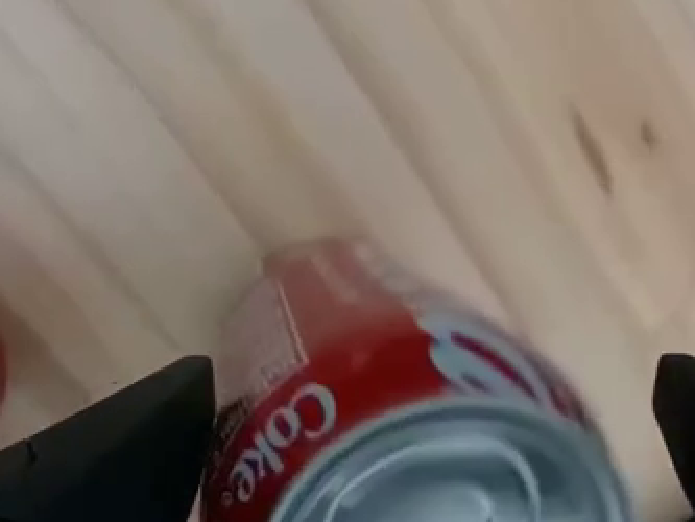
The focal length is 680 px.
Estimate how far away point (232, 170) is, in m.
0.191
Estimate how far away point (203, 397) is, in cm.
10.0
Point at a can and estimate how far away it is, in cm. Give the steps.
Position in the image: (418, 512)
Edge pixels: (216, 437), (600, 437)
Apparent size = 600 - 216 = 384 px
Physical size ≈ 5.2 cm
Depth = focal length · physical size / apparent size = 680 · 5.2 / 384 = 9.2 cm
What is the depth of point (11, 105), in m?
0.177
